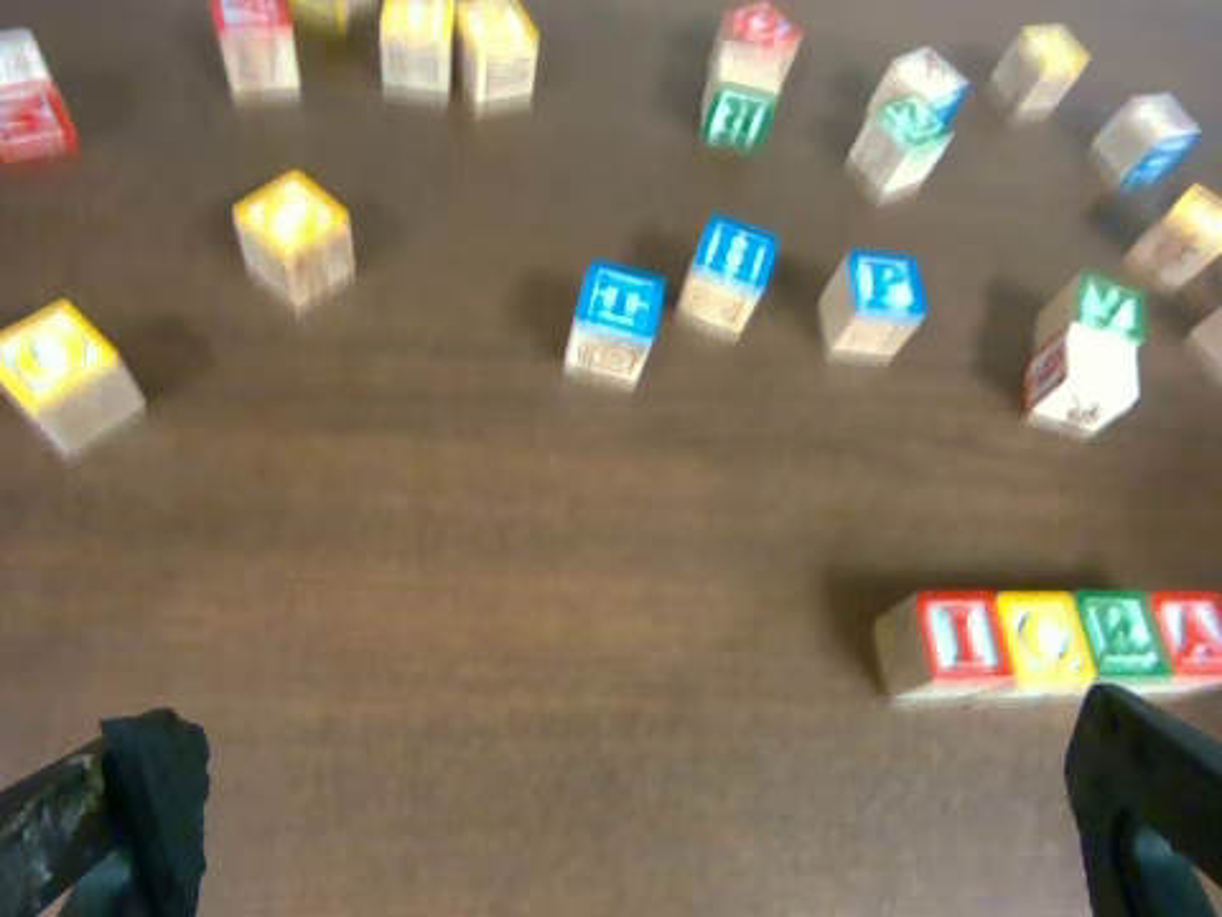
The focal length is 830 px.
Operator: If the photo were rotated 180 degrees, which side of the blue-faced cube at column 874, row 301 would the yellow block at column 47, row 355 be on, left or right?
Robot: right
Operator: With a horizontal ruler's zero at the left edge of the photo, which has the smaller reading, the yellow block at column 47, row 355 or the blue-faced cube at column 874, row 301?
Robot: the yellow block
